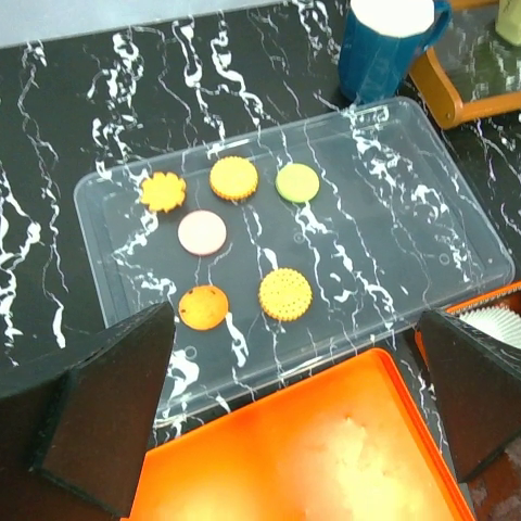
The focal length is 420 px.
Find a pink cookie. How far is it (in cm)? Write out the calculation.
Location: (201, 228)
Endpoints: (186, 216), (219, 249)
Apparent size = sqrt((219 - 186)^2 + (249 - 216)^2) = 47 px
True size ≈ 4.6 cm
Depth = focal length * true size / apparent size = 420 * 4.6 / 47 = 41.1 cm
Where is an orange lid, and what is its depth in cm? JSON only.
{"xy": [337, 445], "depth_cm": 35.4}
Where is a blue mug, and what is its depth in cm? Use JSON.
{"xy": [375, 62], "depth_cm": 42.1}
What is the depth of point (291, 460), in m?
0.346
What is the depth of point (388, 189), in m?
0.456
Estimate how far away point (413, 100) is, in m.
0.482
